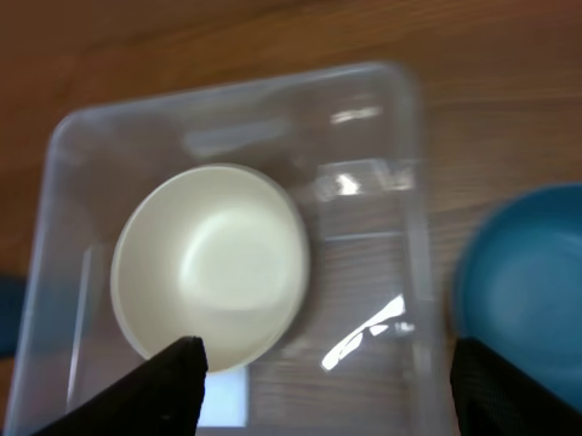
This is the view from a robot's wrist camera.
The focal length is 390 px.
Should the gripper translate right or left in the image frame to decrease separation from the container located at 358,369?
right
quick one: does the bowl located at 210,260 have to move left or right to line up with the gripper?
right
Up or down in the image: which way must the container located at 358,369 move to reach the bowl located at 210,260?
up
